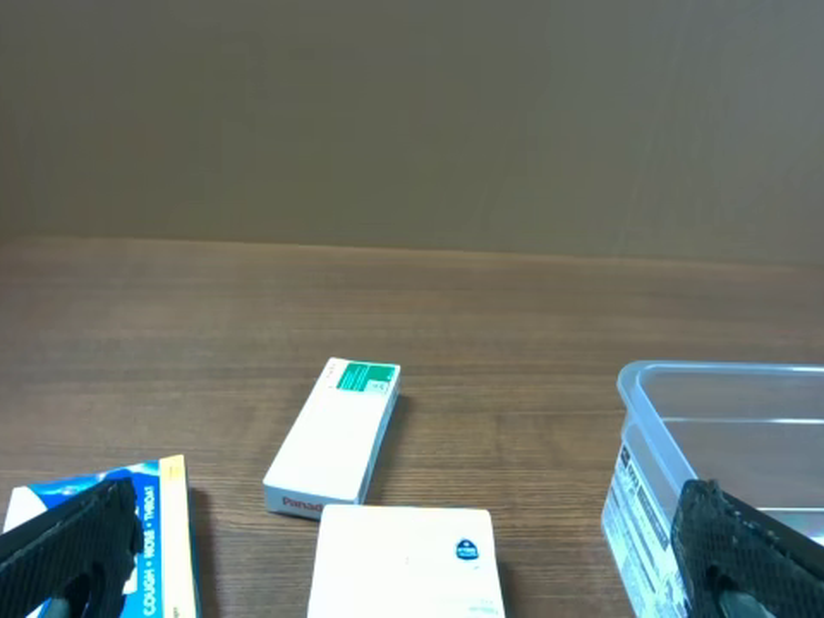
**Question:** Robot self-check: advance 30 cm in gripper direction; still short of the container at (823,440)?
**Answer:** No

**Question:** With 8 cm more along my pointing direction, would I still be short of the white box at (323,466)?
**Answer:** Yes

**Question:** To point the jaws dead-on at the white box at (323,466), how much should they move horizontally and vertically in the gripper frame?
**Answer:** 4.6 cm left / 13.5 cm down

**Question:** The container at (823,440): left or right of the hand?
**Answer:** Right

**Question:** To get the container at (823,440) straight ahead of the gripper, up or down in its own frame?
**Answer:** Down

